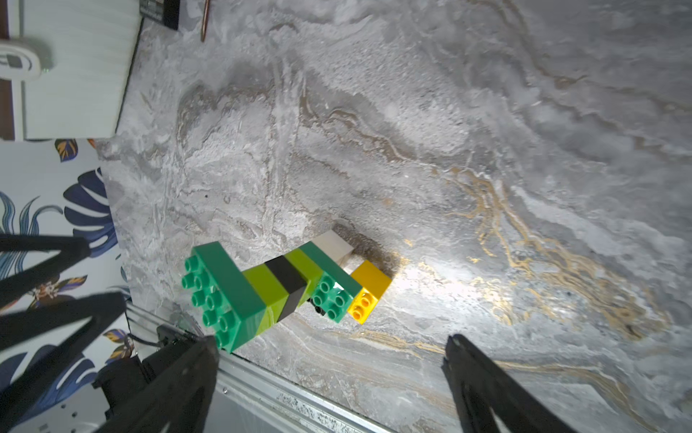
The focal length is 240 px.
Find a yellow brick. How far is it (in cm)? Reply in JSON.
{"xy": [368, 275], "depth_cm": 22.6}
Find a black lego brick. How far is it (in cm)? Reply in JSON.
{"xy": [287, 274], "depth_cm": 18.2}
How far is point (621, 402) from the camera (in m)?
0.17
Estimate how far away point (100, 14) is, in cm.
33.8
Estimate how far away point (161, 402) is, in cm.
6.6
